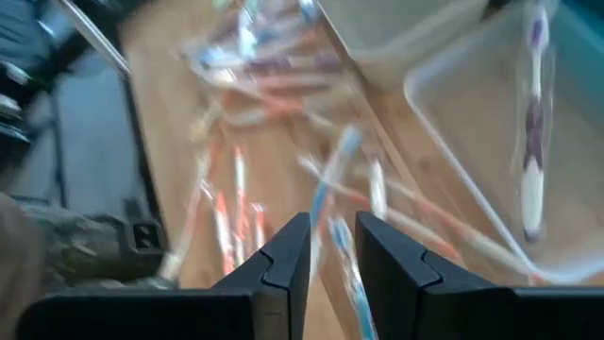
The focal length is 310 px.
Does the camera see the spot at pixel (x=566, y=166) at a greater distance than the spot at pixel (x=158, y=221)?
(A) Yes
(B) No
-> B
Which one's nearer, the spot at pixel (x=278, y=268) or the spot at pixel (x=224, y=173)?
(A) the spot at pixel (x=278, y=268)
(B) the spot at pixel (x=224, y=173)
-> A
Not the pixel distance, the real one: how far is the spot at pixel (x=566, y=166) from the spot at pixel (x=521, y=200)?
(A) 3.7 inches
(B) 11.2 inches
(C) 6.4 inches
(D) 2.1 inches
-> D
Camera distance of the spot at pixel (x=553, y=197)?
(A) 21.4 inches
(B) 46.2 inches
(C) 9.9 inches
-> C
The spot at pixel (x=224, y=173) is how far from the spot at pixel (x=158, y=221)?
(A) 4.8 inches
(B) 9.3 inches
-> A
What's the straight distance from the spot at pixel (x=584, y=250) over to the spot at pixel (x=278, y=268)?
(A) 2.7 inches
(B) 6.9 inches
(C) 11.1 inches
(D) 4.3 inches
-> C
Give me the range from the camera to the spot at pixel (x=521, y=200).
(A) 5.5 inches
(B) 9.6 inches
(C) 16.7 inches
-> B
